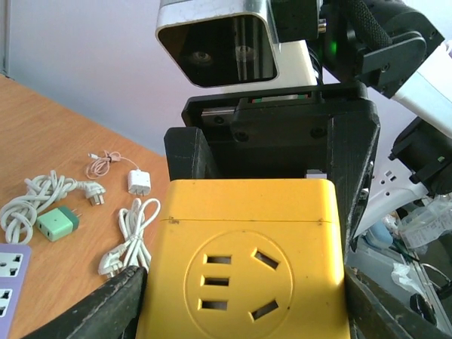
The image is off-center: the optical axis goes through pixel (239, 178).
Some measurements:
Input: Suppose the camera sits at the origin with axes x forward, y right, z up. Where, in centimetres, is the purple power strip?
Output: 38.0, -29.3, -9.8
Input: x, y, z in centimetres of the adapter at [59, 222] relative to the camera (x forward, y right, z up)?
Output: 44.7, -27.4, -6.6
